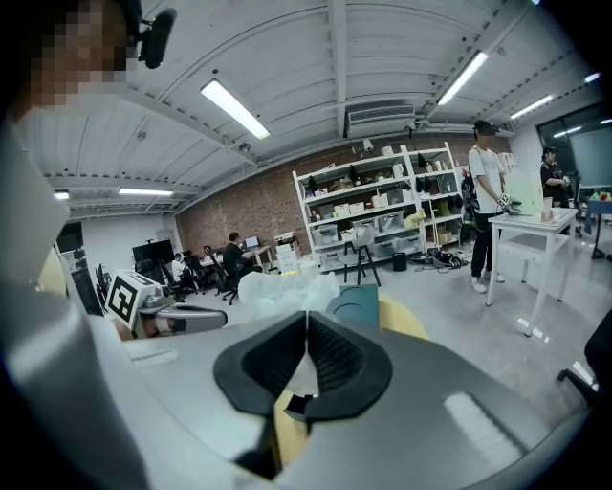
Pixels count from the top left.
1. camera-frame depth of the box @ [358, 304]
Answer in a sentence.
The range from the camera to the box @ [358, 304] is 38.1 cm.
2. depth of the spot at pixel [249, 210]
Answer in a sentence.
The range from the camera to the spot at pixel [249, 210] is 344.3 cm.
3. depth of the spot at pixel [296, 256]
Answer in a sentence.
The range from the camera to the spot at pixel [296, 256] is 288.2 cm.
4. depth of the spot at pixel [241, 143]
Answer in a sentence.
The range from the camera to the spot at pixel [241, 143] is 230.8 cm.
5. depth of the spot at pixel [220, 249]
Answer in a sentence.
The range from the camera to the spot at pixel [220, 249] is 373.0 cm.
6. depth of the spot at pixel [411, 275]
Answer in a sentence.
The range from the camera to the spot at pixel [411, 275] is 184.6 cm.
